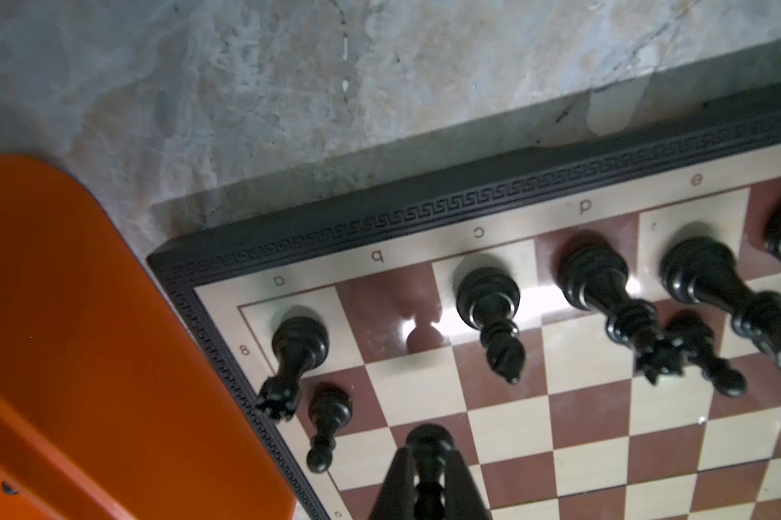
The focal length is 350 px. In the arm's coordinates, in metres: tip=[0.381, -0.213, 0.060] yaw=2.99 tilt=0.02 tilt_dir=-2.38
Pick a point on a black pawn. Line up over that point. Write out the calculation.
Black pawn: at (428, 474)
Spot straight below the gripper: (424, 436)
Error right in the image ≈ 0.001 m
Error up in the image ≈ -0.005 m
Image right, in the arm's axes = (cos(yaw), sin(yaw)) = (cos(2.99), sin(2.99)) = (-0.989, 0.151)
Image up, in the arm's axes = (-sin(yaw), cos(yaw)) = (-0.151, -0.989)
Move = error right × image right + error up × image up = 0.001 × (-0.989, 0.151) + (-0.005) × (-0.151, -0.989) = (0.000, 0.005) m
Target = tip + move = (0.381, -0.213) + (0.000, 0.005) = (0.381, -0.208) m
Distance to move = √(0.000² + 0.005²) = 0.005 m
Lined up before moving (within 0.02 m)? 0.005 < 0.02, so yes
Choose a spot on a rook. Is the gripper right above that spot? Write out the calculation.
Rook: at (296, 353)
Spot straight below the gripper: (424, 436)
Error right in the image ≈ -0.038 m
Error up in the image ≈ 0.016 m
Image right, in the arm's axes = (cos(yaw), sin(yaw)) = (cos(2.99), sin(2.99)) = (-0.989, 0.151)
Image up, in the arm's axes = (-sin(yaw), cos(yaw)) = (-0.151, -0.989)
Move = error right × image right + error up × image up = -0.038 × (-0.989, 0.151) + 0.016 × (-0.151, -0.989) = (0.035, -0.022) m
Target = tip + move = (0.381, -0.213) + (0.035, -0.022) = (0.416, -0.235) m
Distance to move = √(0.035² + (-0.022)²) = 0.041 m
Lined up (within 0.02 m)? 0.041 ≥ 0.02, so no
